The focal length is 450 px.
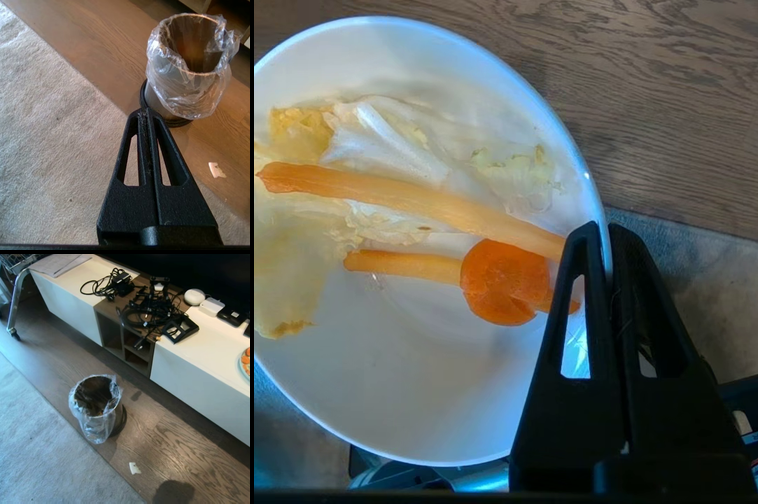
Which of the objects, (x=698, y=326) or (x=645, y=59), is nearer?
(x=645, y=59)

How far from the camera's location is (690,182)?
64.5 cm

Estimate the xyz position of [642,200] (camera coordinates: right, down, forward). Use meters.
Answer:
(0.210, -0.079, 0.675)

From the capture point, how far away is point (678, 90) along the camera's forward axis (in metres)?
0.584

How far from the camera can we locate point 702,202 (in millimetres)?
657

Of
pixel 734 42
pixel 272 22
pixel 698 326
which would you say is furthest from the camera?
pixel 698 326

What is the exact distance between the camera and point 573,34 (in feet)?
1.886

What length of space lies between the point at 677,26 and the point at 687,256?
34.5cm

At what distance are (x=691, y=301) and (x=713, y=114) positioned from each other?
319 millimetres

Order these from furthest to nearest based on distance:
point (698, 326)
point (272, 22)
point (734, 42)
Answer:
point (698, 326) → point (272, 22) → point (734, 42)

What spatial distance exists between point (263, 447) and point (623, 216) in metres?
0.993

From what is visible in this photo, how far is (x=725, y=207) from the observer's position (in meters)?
0.654

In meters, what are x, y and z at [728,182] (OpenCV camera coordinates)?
(0.332, -0.105, 0.635)

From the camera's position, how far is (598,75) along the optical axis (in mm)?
594

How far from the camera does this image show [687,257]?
0.706m

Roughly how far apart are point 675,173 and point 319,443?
968 millimetres

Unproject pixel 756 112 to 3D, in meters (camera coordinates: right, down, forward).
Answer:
(0.346, -0.194, 0.579)

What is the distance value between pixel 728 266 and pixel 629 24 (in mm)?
406

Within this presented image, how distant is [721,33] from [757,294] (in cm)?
42.5

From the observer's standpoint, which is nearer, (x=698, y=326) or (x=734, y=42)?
(x=734, y=42)

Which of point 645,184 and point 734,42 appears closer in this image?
point 734,42

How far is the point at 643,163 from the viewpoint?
2.113 feet

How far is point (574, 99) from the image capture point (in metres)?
0.616
